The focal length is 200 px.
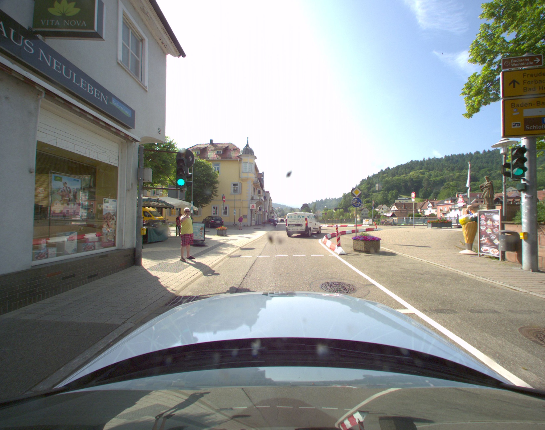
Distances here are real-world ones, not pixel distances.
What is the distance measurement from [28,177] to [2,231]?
0.90 meters

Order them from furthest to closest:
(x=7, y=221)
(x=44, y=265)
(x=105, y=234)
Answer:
(x=105, y=234) → (x=44, y=265) → (x=7, y=221)

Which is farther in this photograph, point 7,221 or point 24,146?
point 24,146

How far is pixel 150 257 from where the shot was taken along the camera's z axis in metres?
6.73

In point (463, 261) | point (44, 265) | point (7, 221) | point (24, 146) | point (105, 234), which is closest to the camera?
point (7, 221)

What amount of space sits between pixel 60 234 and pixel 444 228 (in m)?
22.4

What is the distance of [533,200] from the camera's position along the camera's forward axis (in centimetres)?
671

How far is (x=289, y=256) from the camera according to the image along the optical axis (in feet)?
25.5

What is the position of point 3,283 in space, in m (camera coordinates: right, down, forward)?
(-4.00, 1.01, 2.99)

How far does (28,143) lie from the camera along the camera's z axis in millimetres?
3347

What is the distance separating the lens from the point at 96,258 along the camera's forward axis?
457 centimetres

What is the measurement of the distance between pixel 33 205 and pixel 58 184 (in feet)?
3.71

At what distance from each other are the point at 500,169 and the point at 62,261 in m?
12.5

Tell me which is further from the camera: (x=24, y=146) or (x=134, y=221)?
(x=134, y=221)

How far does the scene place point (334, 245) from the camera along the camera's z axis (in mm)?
8993

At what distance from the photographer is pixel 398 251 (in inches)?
343

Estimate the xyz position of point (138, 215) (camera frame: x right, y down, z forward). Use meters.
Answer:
(-3.96, 0.04, 5.84)

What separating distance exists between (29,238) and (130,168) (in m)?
2.78

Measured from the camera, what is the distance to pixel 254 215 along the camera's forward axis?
38.1 metres

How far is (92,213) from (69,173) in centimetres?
113

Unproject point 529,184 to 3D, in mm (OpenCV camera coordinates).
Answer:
(7139, -821, 5748)

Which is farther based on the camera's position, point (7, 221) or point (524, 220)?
point (524, 220)

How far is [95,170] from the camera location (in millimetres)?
5390
